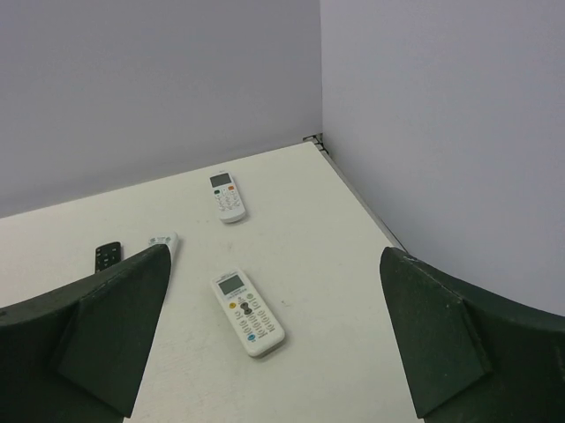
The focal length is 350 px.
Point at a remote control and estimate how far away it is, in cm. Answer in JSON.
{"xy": [259, 330], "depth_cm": 41.9}
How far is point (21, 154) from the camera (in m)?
0.638
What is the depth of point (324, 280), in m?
0.481
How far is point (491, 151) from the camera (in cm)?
33.2
